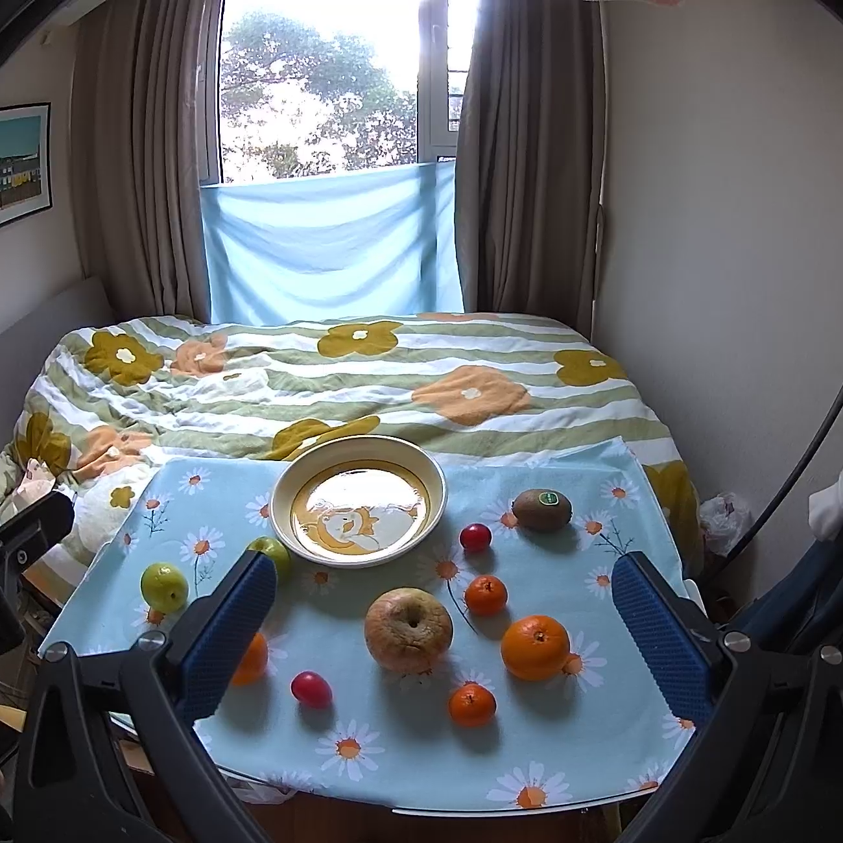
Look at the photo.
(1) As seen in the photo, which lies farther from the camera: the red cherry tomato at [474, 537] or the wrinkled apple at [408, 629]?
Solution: the red cherry tomato
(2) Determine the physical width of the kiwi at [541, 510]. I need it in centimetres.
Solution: 6.7 centimetres
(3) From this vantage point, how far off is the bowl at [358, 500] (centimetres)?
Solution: 45.9 centimetres
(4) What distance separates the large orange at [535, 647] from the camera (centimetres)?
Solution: 28.0 centimetres
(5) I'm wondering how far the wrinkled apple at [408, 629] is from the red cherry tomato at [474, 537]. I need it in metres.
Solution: 0.140 metres
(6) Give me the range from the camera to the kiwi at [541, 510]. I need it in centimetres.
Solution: 41.3 centimetres
